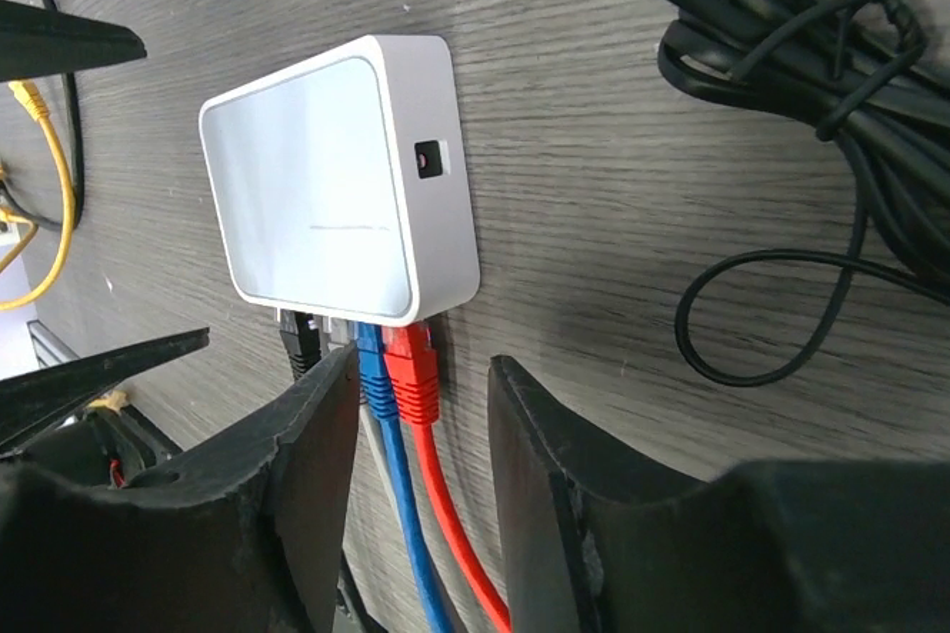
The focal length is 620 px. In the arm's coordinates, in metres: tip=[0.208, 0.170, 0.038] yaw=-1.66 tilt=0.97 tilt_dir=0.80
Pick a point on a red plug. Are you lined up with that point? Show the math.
Red plug: at (410, 357)
Where the gripper would land, going straight down: (488, 334)
Offset right in the picture ≈ -0.015 m
Offset up in the picture ≈ -0.007 m
Picture right, in the arm's axes = (cos(yaw), sin(yaw)) = (cos(-1.66), sin(-1.66)) = (-0.089, -0.996)
Picture up, in the arm's axes = (-sin(yaw), cos(yaw)) = (0.996, -0.089)
Move = offset right * picture right + offset up * picture up = -0.015 * (-0.089, -0.996) + (-0.007) * (0.996, -0.089) = (-0.006, 0.016) m
Goal = tip + move = (0.208, 0.170) + (-0.006, 0.016) = (0.202, 0.186) m
Length of the move = sqrt((-0.006)^2 + 0.016^2) = 0.017 m
Lined up (within 0.02 m)? 0.017 < 0.02, so yes
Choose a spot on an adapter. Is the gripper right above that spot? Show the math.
Adapter: at (330, 139)
Where the gripper would land, going straight down: (488, 334)
Offset right in the picture ≈ -0.033 m
Offset up in the picture ≈ 0.050 m
Picture right, in the arm's axes = (cos(yaw), sin(yaw)) = (cos(-1.66), sin(-1.66)) = (-0.089, -0.996)
Picture up, in the arm's axes = (-sin(yaw), cos(yaw)) = (0.996, -0.089)
Move = offset right * picture right + offset up * picture up = -0.033 * (-0.089, -0.996) + 0.050 * (0.996, -0.089) = (0.053, 0.028) m
Goal = tip + move = (0.208, 0.170) + (0.053, 0.028) = (0.261, 0.198) m
Length of the move = sqrt(0.053^2 + 0.028^2) = 0.060 m
Lined up (within 0.02 m)? 0.060 >= 0.02, so no
